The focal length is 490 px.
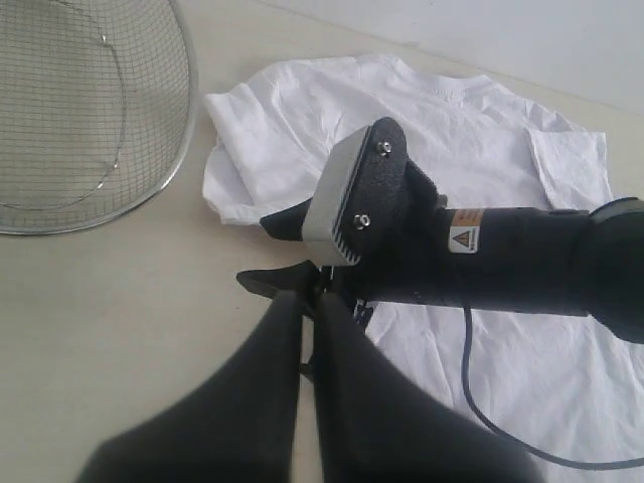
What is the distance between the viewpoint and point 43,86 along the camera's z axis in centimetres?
40.9

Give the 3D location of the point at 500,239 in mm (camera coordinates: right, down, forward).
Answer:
(77, 9, 212)

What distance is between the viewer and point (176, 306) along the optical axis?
0.361m

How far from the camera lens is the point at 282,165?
460mm

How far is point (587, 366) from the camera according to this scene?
49.7cm

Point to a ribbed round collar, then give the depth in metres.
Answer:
[443, 85], 0.601 metres

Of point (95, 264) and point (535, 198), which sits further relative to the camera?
point (535, 198)

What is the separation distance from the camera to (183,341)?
0.350 meters

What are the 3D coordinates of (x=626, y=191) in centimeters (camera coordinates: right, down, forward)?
(41.3, -3.6, 67.4)

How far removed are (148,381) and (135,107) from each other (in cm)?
23.3

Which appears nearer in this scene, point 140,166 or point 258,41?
point 140,166

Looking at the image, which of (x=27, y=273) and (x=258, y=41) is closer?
(x=27, y=273)

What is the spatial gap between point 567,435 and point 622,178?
1.297 ft

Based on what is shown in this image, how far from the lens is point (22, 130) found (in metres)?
0.383

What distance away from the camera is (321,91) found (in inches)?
20.32

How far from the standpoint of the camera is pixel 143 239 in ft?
1.232

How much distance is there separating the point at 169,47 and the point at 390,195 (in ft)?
1.059

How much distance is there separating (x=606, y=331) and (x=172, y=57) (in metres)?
0.520
